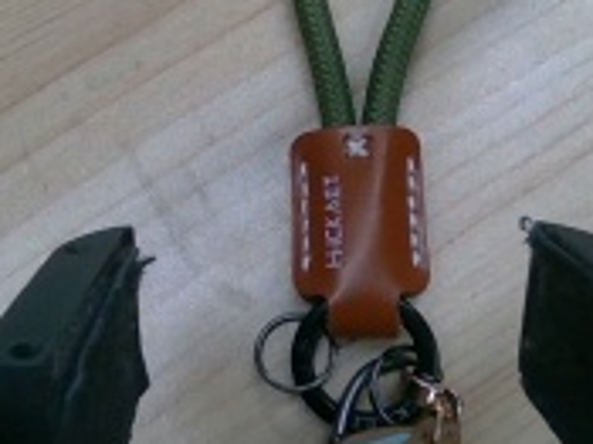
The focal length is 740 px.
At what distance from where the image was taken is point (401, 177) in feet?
0.47

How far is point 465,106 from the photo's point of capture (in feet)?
0.51

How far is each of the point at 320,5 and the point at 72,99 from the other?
55 mm

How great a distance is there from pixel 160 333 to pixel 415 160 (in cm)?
6.0

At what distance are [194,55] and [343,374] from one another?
7.3 cm

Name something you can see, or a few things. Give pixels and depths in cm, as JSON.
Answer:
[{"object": "keychain", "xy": [371, 255], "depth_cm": 13.8}]

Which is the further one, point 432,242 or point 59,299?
point 432,242

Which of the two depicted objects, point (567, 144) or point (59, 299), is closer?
point (59, 299)

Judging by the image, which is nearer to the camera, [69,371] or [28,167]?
[69,371]

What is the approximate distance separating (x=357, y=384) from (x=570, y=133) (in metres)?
0.07

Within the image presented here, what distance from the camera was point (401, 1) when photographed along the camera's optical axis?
0.15 meters

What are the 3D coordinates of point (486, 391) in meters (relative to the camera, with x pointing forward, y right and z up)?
(0.144, 0.037, -0.033)

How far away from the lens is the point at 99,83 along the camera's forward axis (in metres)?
0.15

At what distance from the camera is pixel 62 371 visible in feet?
0.23

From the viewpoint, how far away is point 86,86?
0.507 ft

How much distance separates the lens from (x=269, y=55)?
157mm

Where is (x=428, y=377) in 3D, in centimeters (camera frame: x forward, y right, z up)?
(13.5, 2.4, -2.9)

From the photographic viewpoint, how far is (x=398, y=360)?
139 millimetres
